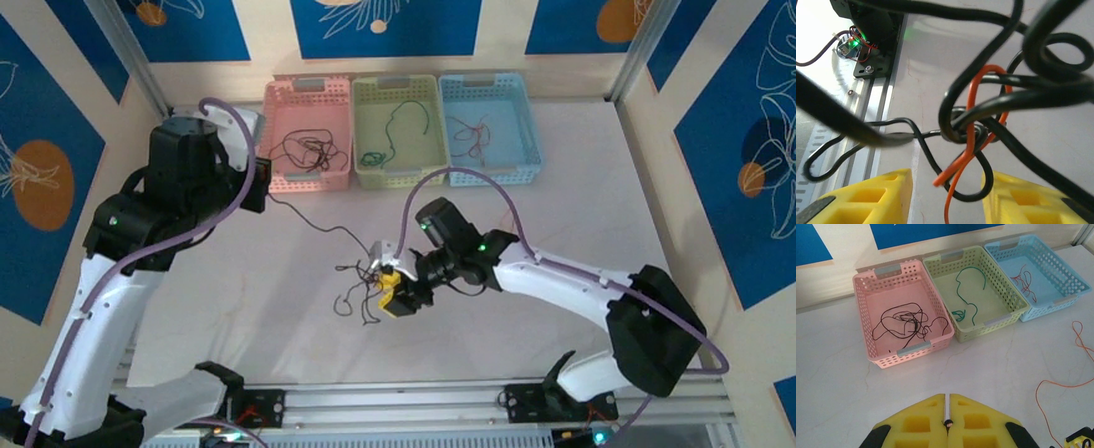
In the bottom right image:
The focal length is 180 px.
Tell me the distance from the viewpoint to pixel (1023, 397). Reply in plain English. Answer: The range from the camera to pixel (1023, 397) is 446 millimeters.
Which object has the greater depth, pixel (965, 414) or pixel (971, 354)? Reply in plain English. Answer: Between pixel (965, 414) and pixel (971, 354), the more distant from the lens is pixel (971, 354).
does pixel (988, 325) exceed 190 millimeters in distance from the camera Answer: Yes
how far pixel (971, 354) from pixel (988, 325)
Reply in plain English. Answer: In the real scene, pixel (971, 354) and pixel (988, 325) are separated by 94 millimeters, point to point.
